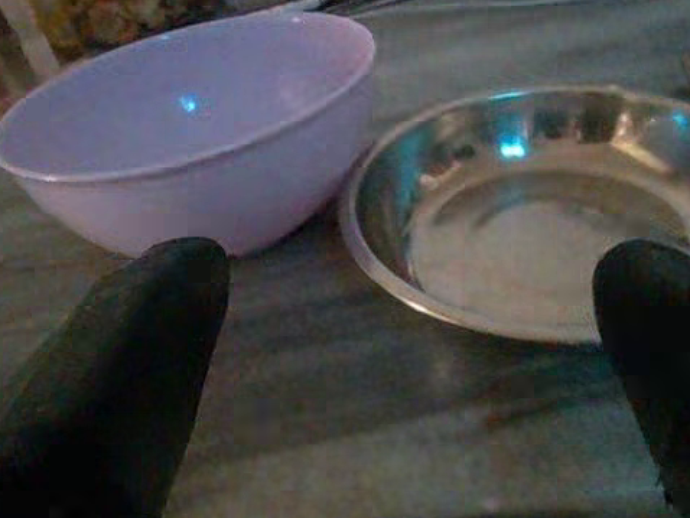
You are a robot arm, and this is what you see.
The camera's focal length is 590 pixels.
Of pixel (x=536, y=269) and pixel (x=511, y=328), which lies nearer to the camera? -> pixel (x=511, y=328)
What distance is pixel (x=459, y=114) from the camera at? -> 0.242 meters
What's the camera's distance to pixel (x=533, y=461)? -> 0.148 meters
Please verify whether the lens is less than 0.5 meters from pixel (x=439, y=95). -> yes
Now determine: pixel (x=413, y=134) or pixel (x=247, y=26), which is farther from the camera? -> pixel (x=247, y=26)
